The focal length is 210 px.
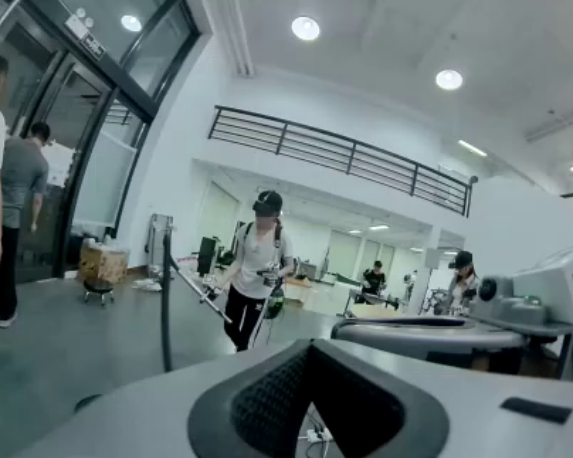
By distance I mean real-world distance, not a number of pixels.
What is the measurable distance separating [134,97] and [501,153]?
8844 millimetres

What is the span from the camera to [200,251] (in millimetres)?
5745

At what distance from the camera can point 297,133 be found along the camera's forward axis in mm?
4481

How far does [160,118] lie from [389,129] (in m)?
4.848

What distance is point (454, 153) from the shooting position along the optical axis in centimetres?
551.2

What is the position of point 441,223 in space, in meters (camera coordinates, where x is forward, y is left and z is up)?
(4.430, -3.771, 0.167)

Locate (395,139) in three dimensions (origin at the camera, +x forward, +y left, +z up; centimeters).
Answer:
(461.0, -260.0, 221.7)

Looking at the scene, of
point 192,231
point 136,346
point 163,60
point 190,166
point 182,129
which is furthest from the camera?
point 192,231

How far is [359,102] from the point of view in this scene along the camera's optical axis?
4.655 meters

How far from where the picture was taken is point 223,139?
4495 mm

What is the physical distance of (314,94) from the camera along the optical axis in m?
4.666

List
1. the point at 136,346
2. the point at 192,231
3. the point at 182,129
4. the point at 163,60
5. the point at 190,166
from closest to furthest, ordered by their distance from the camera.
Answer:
the point at 136,346 < the point at 163,60 < the point at 182,129 < the point at 190,166 < the point at 192,231

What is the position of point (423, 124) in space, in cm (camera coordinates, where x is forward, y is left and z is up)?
(463.5, -351.8, 281.2)

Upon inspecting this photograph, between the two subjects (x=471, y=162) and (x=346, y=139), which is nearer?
(x=346, y=139)

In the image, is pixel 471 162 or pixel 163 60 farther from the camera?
pixel 471 162

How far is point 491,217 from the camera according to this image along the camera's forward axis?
374.2cm

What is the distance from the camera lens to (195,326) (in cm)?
231.4

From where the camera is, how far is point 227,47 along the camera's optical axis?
150.83 inches

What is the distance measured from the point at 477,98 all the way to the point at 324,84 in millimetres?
3788

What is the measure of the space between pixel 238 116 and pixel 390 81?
3.661 meters

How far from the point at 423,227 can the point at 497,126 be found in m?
3.619

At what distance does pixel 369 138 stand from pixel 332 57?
6.814ft

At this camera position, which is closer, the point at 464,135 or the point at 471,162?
the point at 464,135
